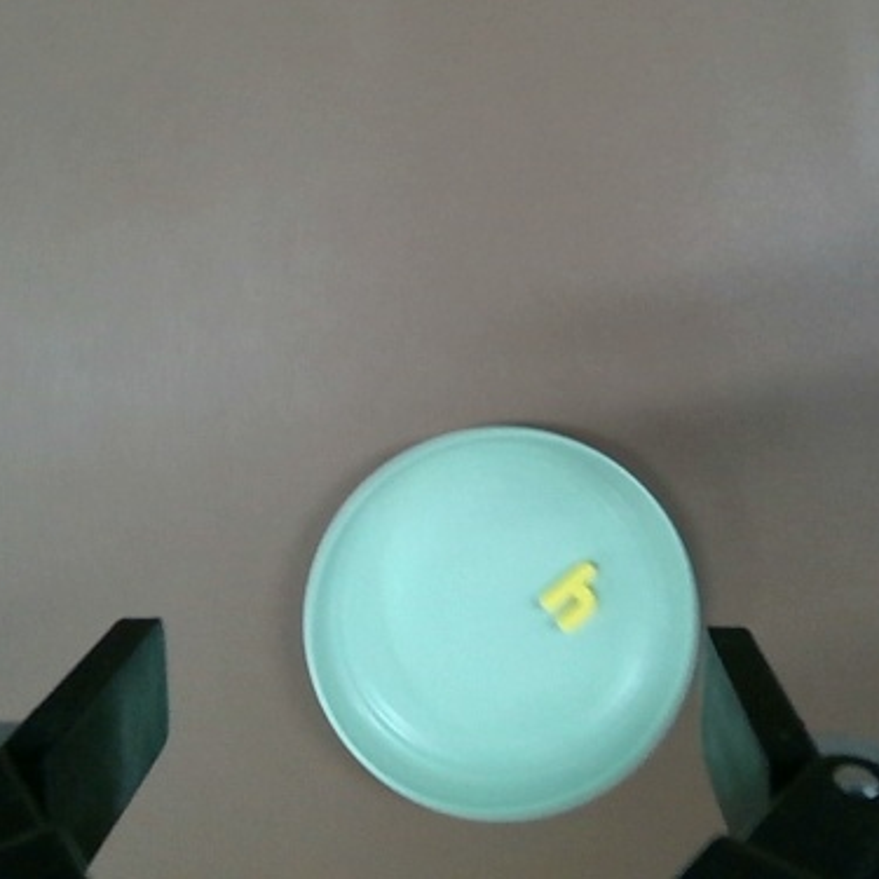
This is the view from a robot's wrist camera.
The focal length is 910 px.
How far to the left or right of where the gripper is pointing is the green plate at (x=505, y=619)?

Right 1.5 cm.

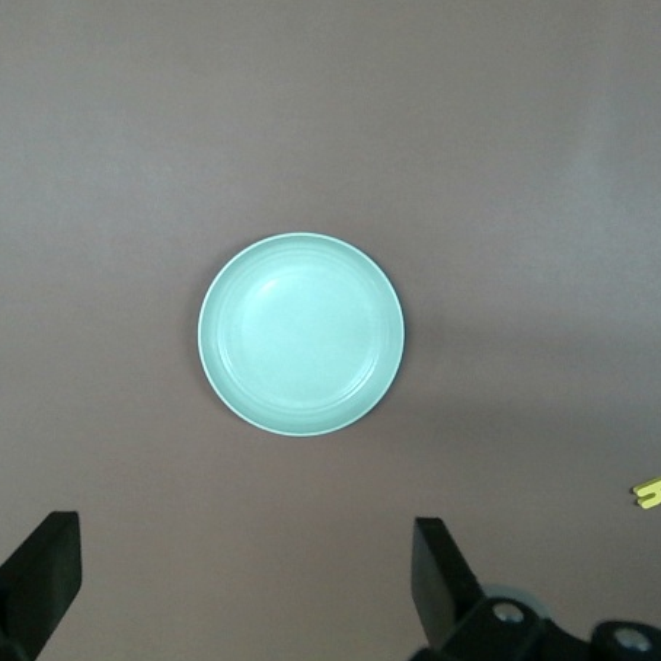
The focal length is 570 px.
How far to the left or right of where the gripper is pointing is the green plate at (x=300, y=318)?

Right 2.6 cm.

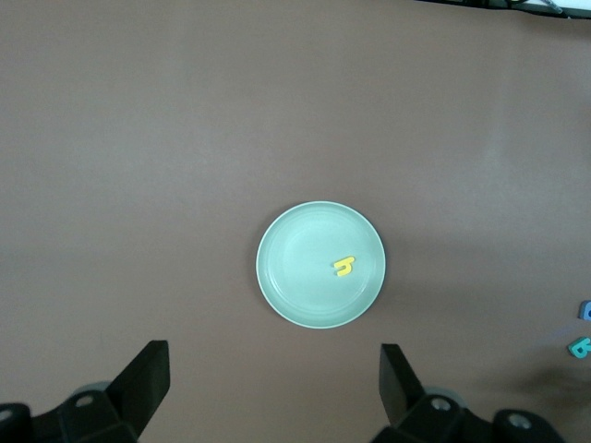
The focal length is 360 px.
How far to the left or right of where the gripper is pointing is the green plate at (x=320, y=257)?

Right 4.5 cm.

